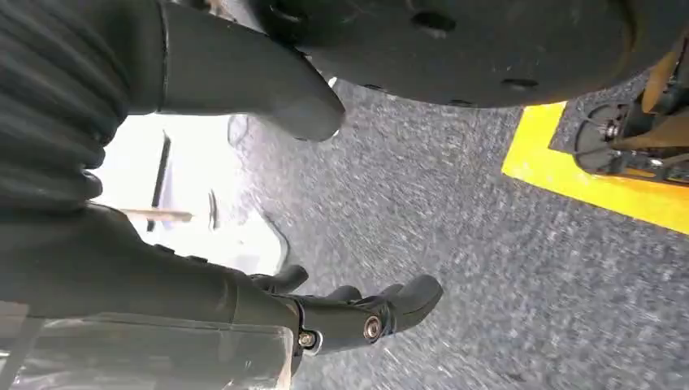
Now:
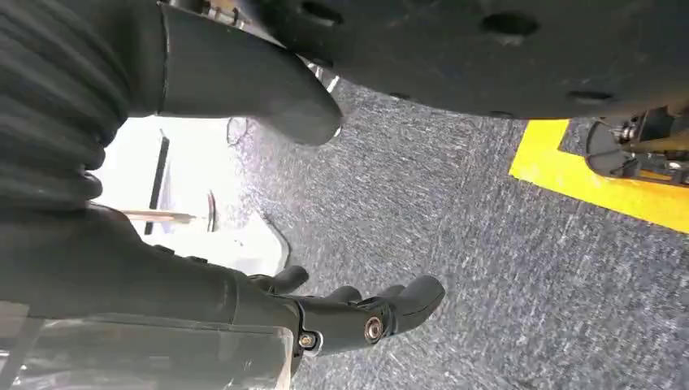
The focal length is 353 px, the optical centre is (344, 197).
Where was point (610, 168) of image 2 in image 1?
[597, 166]
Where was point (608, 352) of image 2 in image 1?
[595, 344]
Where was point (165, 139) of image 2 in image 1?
[167, 139]
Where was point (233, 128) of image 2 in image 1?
[234, 128]
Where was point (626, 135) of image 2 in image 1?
[611, 133]
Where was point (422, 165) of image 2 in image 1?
[417, 163]
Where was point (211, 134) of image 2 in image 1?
[213, 134]
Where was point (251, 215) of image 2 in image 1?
[251, 214]
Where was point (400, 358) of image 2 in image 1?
[395, 353]
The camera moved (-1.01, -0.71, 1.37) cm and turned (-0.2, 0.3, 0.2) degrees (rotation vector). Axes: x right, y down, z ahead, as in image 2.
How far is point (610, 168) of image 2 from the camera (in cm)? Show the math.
Same point in image 1: (597, 166)
Lens distortion: small
With the camera's turn undone = (597, 166) rotated by (0.2, -0.3, -0.2) degrees = (594, 164)
Disparity in x = 594 - 610 = -16 px
Pixels from centre = 594 - 344 = 250 px
Depth = (focal length * move right - pixels from centre * move ahead) / disparity = (353 * (-1.01) - 250 * 1.37) / (-16) = (-356.53 - 342.5) / (-16) = -699.03 / (-16) = 43.7 cm
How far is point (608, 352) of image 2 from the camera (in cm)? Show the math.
Same point in image 1: (595, 344)
Lens distortion: small
With the camera's turn undone = (595, 344) rotated by (0.2, -0.3, -0.2) degrees = (592, 341)
Disparity in x = 592 - 608 = -16 px
Pixels from centre = 592 - 344 = 248 px
Depth = (focal length * move right - pixels from centre * move ahead) / disparity = (353 * (-1.01) - 248 * 1.37) / (-16) = (-356.53 - 339.76) / (-16) = -696.29 / (-16) = 43.5 cm
